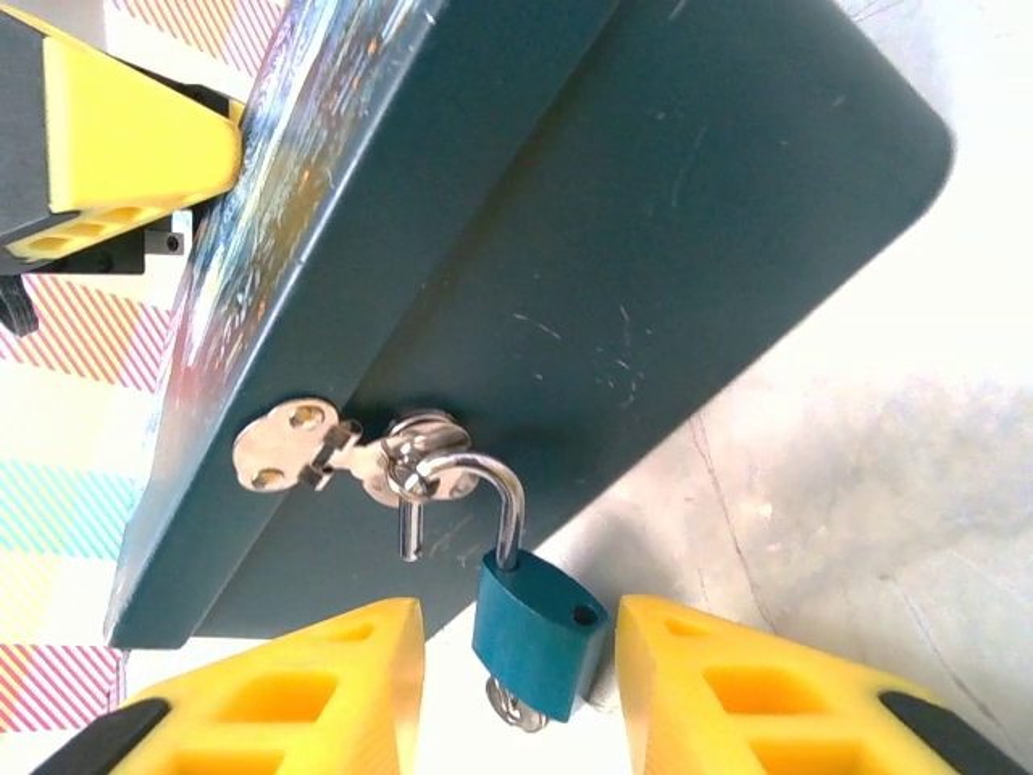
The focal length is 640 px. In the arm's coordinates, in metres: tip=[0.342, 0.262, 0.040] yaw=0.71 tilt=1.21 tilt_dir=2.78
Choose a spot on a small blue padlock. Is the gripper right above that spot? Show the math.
Small blue padlock: pixel (539, 625)
Spot straight below the gripper: (572, 634)
Offset right in the image ≈ -0.005 m
Offset up in the image ≈ 0.002 m
Image right, in the arm's axes = (cos(yaw), sin(yaw)) = (cos(0.71), sin(0.71)) = (0.758, 0.652)
Image up, in the arm's axes = (-sin(yaw), cos(yaw)) = (-0.652, 0.758)
Move = offset right * image right + offset up * image up = -0.005 * (0.758, 0.652) + 0.002 * (-0.652, 0.758) = (-0.005, -0.002) m
Target = tip + move = (0.342, 0.262) + (-0.005, -0.002) = (0.337, 0.260) m
Distance to move = sqrt((-0.005)^2 + (-0.002)^2) = 0.005 m
Lined up (within 0.02 m)? 0.005 < 0.02, so yes
